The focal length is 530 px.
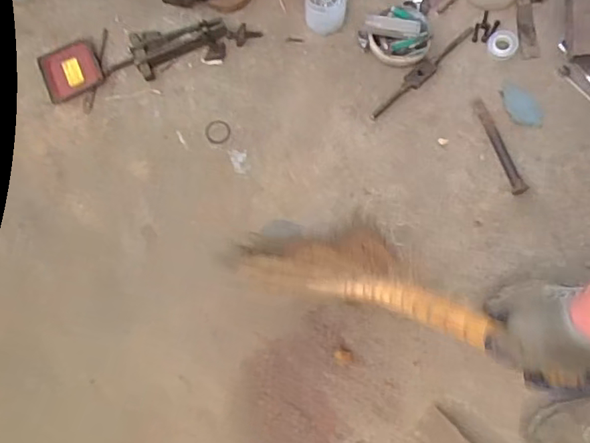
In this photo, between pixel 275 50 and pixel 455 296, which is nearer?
pixel 455 296

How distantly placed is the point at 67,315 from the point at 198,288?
0.248 m

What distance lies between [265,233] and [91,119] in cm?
43.2

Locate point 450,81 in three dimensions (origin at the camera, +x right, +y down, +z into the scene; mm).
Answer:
(319, -288, 1098)

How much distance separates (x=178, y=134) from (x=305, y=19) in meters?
0.366

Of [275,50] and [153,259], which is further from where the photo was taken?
[275,50]

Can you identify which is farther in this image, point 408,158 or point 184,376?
point 408,158

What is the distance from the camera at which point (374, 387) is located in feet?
3.103

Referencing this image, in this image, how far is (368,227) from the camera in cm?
101.5

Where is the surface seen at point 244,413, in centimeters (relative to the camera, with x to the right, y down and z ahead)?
(-8.8, 33.5, 93.0)

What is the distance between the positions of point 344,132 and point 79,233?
0.556 meters

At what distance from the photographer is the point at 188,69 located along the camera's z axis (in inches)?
44.35

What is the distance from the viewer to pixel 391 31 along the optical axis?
1.068 m

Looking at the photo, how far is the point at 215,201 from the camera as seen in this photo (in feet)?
3.439

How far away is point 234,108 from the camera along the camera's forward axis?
42.86 inches

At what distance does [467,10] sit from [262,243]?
0.665m

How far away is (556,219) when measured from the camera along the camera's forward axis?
101.5cm

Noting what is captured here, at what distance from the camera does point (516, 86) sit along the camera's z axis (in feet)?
3.588

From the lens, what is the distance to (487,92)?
1.092 metres

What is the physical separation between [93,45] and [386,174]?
668mm

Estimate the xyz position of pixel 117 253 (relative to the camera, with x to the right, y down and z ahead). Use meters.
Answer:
(-0.341, 0.061, 1.027)
